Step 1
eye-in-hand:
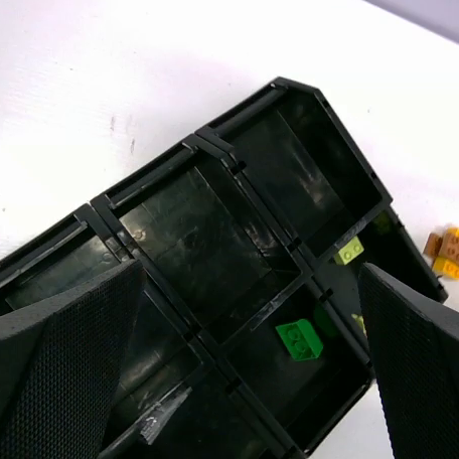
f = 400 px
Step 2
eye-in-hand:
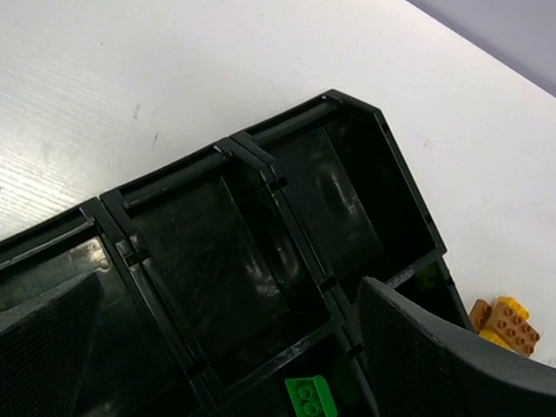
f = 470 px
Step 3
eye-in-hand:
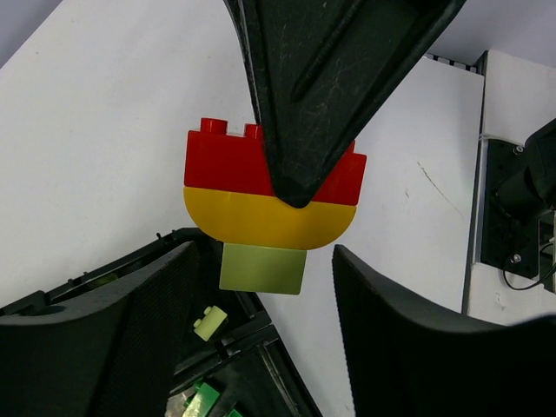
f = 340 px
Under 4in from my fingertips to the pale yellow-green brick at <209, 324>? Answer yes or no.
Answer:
no
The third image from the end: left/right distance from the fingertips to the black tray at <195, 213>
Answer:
Roughly 2.8in to the left.
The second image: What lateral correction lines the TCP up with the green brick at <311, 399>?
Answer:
That's 2.5in to the right.
